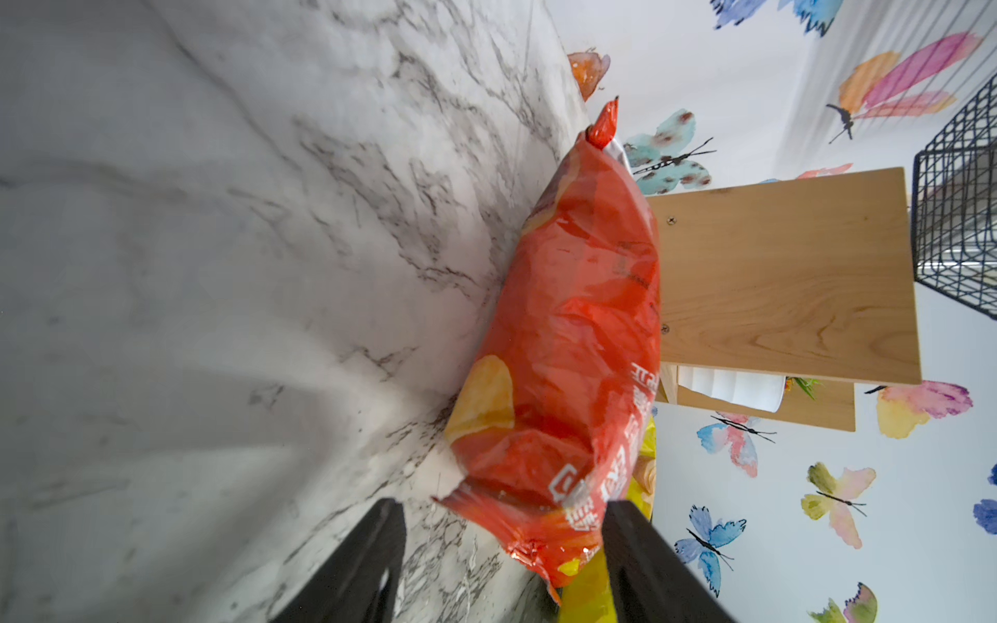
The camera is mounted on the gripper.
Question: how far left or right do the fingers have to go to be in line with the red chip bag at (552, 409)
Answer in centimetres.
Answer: right: 1.5 cm

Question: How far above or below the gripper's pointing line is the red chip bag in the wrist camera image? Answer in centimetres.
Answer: up: 1.6 cm

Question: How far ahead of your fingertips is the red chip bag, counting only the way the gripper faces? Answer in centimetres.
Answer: 2.1 cm

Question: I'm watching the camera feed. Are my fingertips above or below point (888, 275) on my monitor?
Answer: below

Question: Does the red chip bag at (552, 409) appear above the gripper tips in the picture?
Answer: yes

